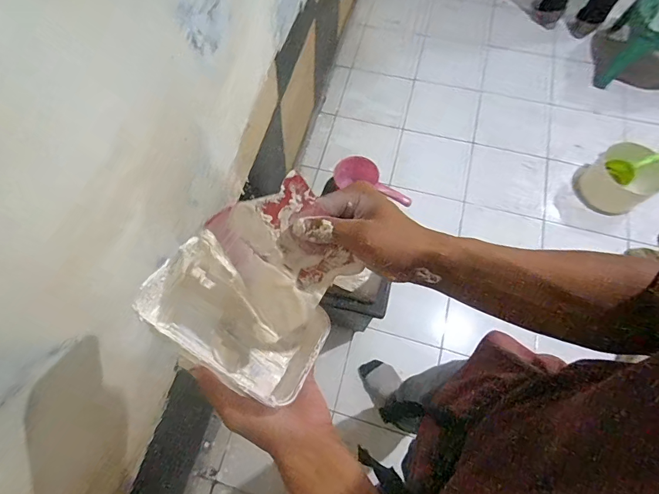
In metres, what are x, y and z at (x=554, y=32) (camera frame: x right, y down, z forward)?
(0.960, -0.926, 1.804)

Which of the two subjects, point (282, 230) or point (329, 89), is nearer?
point (282, 230)

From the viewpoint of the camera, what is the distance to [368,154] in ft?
5.254

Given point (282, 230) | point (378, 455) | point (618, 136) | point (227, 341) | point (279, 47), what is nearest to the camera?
point (282, 230)

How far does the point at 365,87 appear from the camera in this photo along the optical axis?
1.755 m

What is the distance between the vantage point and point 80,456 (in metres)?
0.532

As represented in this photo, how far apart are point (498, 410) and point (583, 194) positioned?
1.368 metres

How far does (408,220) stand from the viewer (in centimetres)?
34.8

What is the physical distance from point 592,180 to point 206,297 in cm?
153.3

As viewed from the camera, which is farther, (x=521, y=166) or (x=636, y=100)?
(x=636, y=100)

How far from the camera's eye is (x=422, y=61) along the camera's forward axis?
66.58 inches

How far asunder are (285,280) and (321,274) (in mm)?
33

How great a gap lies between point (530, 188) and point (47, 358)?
1.611m

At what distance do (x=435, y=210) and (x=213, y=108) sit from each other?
1057 millimetres

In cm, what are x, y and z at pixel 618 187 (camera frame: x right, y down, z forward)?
(99.7, -20.8, 148.1)

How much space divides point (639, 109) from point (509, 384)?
1.814 m

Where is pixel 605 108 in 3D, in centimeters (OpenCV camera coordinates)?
(111.7, -57.0, 173.6)

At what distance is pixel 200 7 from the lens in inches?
21.84

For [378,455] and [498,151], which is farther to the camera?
[498,151]

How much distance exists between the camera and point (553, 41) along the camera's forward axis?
179.5 cm

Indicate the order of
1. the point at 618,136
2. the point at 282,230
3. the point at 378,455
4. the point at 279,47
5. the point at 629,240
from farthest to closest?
the point at 618,136 → the point at 629,240 → the point at 378,455 → the point at 279,47 → the point at 282,230

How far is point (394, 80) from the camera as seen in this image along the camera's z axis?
5.731 feet

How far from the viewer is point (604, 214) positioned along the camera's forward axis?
1.528 m
